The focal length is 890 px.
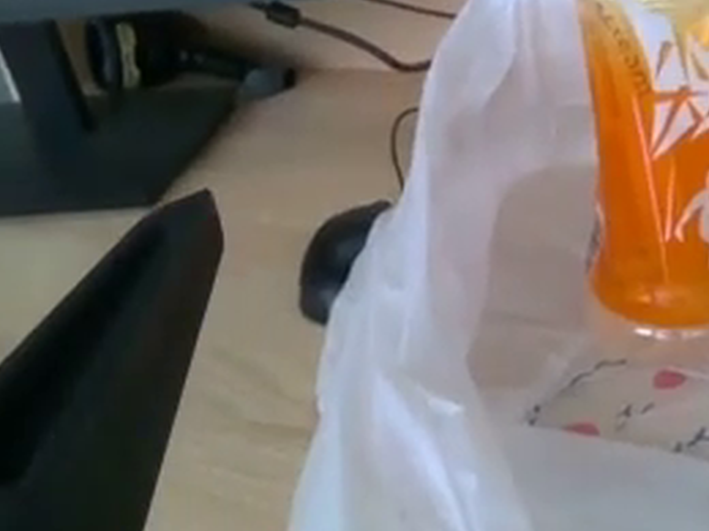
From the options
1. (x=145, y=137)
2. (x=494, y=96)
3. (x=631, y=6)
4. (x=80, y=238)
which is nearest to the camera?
(x=631, y=6)

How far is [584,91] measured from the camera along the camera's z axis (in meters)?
0.411

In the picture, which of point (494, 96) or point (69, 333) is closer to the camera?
point (69, 333)

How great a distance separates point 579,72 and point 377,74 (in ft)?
1.063

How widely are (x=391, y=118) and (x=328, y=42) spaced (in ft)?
0.409

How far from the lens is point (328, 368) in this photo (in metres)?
0.372

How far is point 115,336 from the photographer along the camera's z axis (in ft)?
0.333

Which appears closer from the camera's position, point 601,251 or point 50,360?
point 50,360

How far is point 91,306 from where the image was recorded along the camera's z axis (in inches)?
4.07

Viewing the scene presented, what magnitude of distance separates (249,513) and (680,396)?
0.168 m

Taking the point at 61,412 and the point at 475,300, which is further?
the point at 475,300

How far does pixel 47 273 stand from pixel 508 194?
265 mm

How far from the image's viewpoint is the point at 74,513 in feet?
0.288

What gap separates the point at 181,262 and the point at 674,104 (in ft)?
0.785

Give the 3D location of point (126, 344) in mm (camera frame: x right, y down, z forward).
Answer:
(-23, 8, 100)

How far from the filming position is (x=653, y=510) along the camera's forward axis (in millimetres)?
285

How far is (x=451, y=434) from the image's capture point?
276 millimetres

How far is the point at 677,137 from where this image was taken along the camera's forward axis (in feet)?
1.020

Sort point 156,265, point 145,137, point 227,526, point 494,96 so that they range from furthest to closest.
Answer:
point 145,137, point 494,96, point 227,526, point 156,265

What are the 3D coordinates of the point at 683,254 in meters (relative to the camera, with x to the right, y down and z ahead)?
(0.128, -0.004, 0.333)

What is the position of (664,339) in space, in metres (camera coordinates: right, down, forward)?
(0.133, 0.032, 0.369)

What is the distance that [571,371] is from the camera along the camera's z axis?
14.28 inches

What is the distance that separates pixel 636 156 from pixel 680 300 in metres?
0.064
